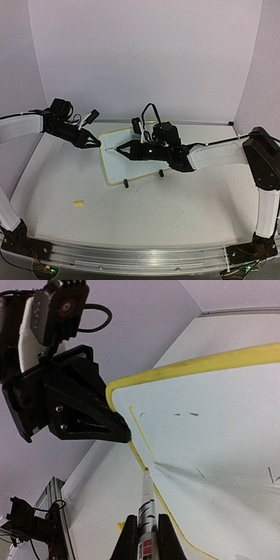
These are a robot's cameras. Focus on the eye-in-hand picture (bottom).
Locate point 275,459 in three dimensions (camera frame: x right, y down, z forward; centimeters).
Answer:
(5.4, 1.6, 6.7)

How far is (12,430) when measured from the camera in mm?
501

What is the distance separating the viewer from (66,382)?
15.2 cm

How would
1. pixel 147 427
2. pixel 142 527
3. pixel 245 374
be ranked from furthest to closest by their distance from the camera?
pixel 147 427 → pixel 142 527 → pixel 245 374

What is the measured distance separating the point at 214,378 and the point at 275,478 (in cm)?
5.2

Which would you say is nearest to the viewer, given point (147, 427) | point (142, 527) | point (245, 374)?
point (245, 374)

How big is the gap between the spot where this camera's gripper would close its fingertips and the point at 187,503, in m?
0.070

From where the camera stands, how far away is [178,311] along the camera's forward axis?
580 millimetres

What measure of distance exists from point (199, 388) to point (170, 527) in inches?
2.44

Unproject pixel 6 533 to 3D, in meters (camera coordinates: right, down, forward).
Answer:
(-0.509, 0.425, 0.556)

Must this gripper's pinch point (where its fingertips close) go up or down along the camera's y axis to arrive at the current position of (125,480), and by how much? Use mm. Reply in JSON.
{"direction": "down", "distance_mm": 71}

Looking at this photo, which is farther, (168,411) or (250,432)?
(168,411)

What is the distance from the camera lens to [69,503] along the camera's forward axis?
1.644 feet

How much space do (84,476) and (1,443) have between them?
0.273 m

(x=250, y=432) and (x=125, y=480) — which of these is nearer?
(x=250, y=432)

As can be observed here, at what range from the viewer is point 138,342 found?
1.864 ft

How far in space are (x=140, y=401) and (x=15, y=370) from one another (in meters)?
0.155

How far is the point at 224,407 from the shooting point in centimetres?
7.4

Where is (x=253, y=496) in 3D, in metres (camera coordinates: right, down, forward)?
(0.059, 0.040, 0.089)

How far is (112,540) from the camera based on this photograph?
1.064ft

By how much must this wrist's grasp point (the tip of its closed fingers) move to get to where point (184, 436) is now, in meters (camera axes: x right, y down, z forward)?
(0.017, -0.043, 0.012)

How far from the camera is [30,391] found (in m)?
0.143

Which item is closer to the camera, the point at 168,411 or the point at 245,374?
the point at 245,374

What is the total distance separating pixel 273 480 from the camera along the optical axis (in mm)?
73

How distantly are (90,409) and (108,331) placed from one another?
44.9cm

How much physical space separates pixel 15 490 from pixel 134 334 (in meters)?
0.626

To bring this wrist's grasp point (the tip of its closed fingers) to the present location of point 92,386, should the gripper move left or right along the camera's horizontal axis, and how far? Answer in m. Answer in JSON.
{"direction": "left", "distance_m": 0.045}
